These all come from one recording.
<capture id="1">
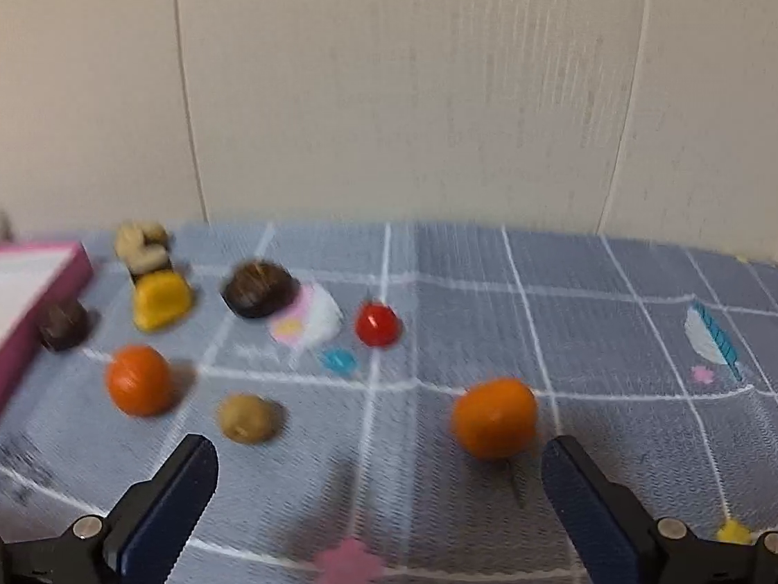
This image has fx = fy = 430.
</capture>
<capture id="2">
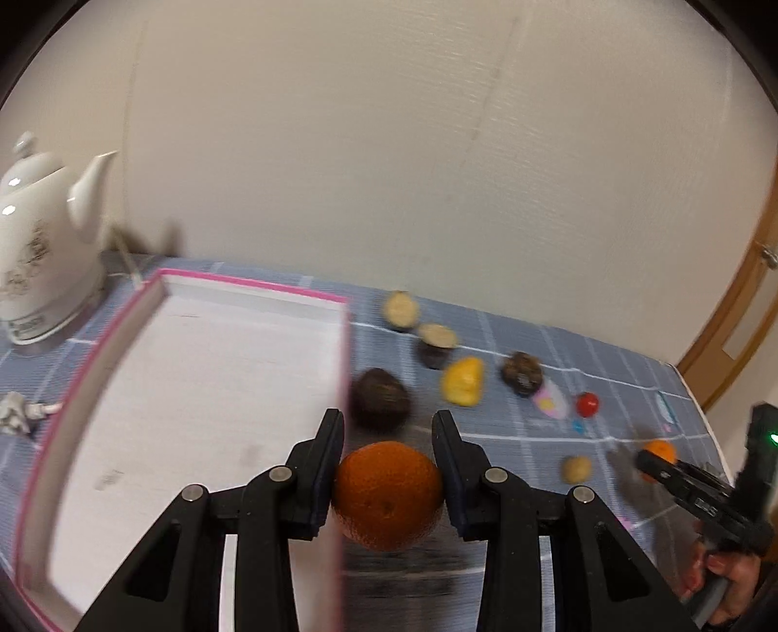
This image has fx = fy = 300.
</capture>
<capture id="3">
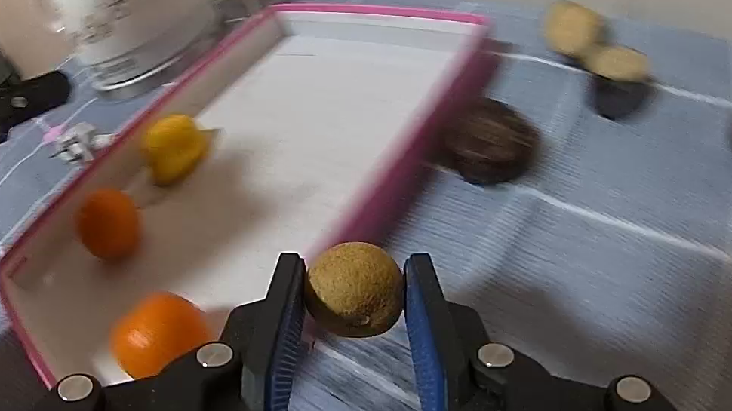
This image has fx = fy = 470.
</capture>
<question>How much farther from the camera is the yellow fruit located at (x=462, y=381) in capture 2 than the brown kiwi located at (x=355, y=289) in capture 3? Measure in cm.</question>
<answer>12.5</answer>
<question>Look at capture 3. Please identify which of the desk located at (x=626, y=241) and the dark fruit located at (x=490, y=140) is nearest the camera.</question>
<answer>desk</answer>
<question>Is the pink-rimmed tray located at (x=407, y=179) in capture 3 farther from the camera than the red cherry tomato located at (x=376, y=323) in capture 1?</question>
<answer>Nope</answer>
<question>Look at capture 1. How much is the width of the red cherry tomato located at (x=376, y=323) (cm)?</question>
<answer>3.0</answer>
